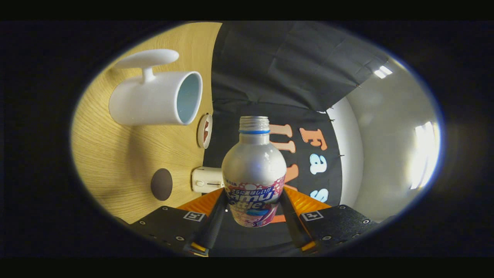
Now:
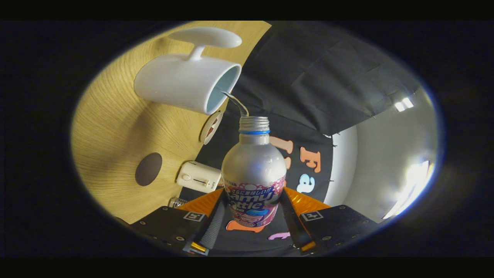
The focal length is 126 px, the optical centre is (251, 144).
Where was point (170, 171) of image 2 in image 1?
[183, 181]
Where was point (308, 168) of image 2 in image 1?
[314, 148]
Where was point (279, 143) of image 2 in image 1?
[276, 129]
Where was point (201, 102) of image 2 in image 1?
[172, 116]
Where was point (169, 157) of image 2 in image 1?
[176, 169]
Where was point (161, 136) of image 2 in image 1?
[160, 153]
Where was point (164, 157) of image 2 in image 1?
[171, 170]
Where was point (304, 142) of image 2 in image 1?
[301, 122]
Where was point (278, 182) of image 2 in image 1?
moved
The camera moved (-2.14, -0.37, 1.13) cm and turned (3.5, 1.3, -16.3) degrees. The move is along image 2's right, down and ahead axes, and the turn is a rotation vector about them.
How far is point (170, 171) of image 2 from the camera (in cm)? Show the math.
In image 1: (183, 181)
Lens distortion: too large to triangulate
Estimated depth ~ 32.2 cm
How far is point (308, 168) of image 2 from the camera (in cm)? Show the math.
In image 1: (314, 148)
Lens distortion: too large to triangulate
Estimated depth ~ 91.4 cm
